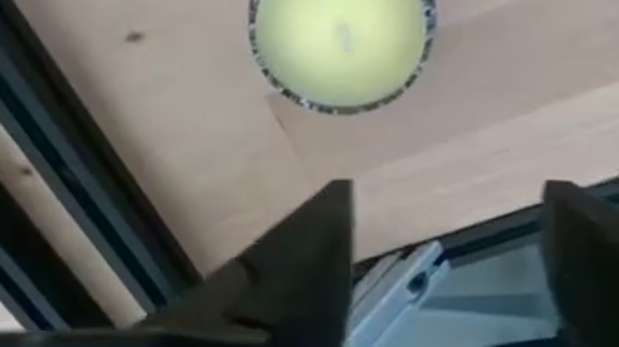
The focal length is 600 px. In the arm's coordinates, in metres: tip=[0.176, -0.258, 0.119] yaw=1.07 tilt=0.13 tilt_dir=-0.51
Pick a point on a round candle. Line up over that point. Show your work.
Round candle: at (338, 17)
Going straight down, the gripper lands at: (419, 23)
Offset right in the image ≈ -0.026 m
Offset up in the image ≈ 0.004 m
Image right, in the arm's axes = (cos(yaw), sin(yaw)) = (cos(1.07), sin(1.07)) = (0.480, 0.877)
Image up, in the arm's axes = (-sin(yaw), cos(yaw)) = (-0.877, 0.480)
Move = offset right * image right + offset up * image up = -0.026 * (0.480, 0.877) + 0.004 * (-0.877, 0.480) = (-0.016, -0.021) m
Goal = tip + move = (0.176, -0.258) + (-0.016, -0.021) = (0.160, -0.279) m
Distance to move = sqrt((-0.016)^2 + (-0.021)^2) = 0.026 m
Lined up before moving (within 0.02 m)? 0.026 >= 0.02, so no
